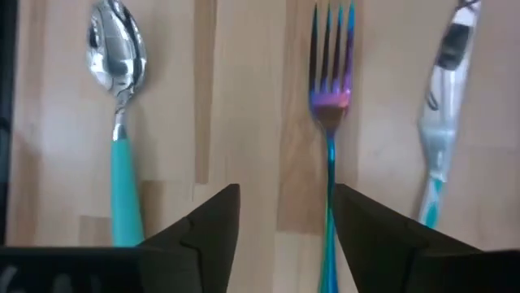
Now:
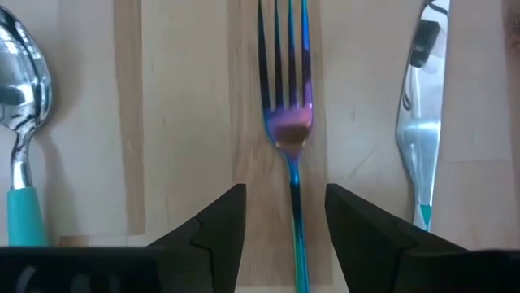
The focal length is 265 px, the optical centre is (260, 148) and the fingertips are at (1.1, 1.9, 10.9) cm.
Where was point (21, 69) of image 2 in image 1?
[128, 49]
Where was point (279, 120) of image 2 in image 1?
[321, 101]
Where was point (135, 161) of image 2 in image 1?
[204, 126]
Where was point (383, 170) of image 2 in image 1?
[405, 150]
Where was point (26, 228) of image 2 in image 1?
[122, 171]
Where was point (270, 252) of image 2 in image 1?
[305, 209]
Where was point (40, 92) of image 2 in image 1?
[137, 67]
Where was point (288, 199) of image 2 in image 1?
[324, 167]
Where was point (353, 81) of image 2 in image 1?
[386, 74]
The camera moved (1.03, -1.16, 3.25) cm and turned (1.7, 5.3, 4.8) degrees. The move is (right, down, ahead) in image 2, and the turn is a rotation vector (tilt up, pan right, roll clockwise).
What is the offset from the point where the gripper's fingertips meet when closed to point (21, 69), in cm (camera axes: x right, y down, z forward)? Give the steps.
Match in image 1: (128, 49)
Lens distortion: small
Corrected for the turn = (128, 49) rotated by (-1.7, -5.3, -4.8) degrees = (89, 66)
Disparity in x = 89 - 21 = 68 px
Pixels from centre = 89 - 260 = -171 px
Depth = (focal length * move right - pixels from centre * move ahead) / disparity = (265 * 1.03 - (-171) * 3.25) / 68 = (272.95 - (-555.75)) / 68 = 828.7 / 68 = 12.2 cm
Right of the camera = (x - centre x) * depth / focal length = (21 - 260) * 12.2 / 265 = -11.0 cm
Down from the camera = (y - centre y) * depth / focal length = (69 - 148) * 12.2 / 265 = -3.6 cm
Offset = (right, down, depth) - fingertips = (-11.0, -3.6, 12.2) - (1.1, 1.9, 10.9) = (-12.1, -5.5, 1.3) cm
Between the fingers? no
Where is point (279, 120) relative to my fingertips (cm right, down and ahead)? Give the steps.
Match in image 1: (321, 101)
Lens distortion: small
Corrected for the turn = (321, 101) rotated by (-1.7, -5.3, -4.8) degrees = (292, 106)
Disparity in y = 106 - 120 = -14 px
Pixels from centre = 106 - 148 = -42 px
Depth = (focal length * move down - pixels from centre * move ahead) / disparity = (265 * (-1.16) - (-42) * 3.25) / (-14) = (-307.4 - (-136.5)) / (-14) = -170.9 / (-14) = 12.2 cm
Right of the camera = (x - centre x) * depth / focal length = (279 - 260) * 12.2 / 265 = 0.9 cm
Down from the camera = (y - centre y) * depth / focal length = (120 - 148) * 12.2 / 265 = -1.3 cm
Offset = (right, down, depth) - fingertips = (0.9, -1.3, 12.2) - (1.1, 1.9, 10.9) = (-0.2, -3.2, 1.3) cm
Between the fingers? no
